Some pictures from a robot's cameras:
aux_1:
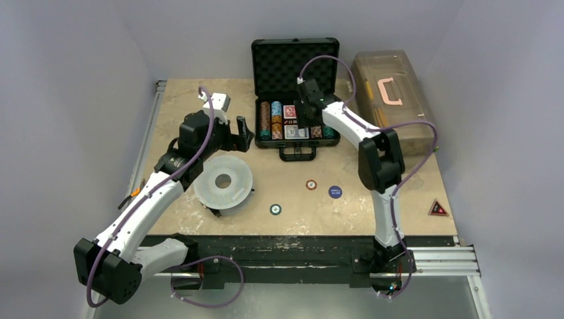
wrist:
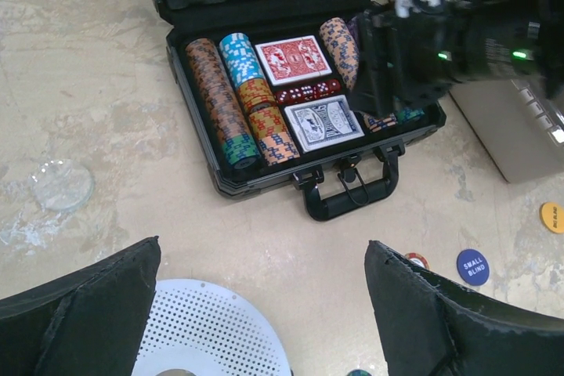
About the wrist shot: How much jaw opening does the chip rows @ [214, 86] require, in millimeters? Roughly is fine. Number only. 38
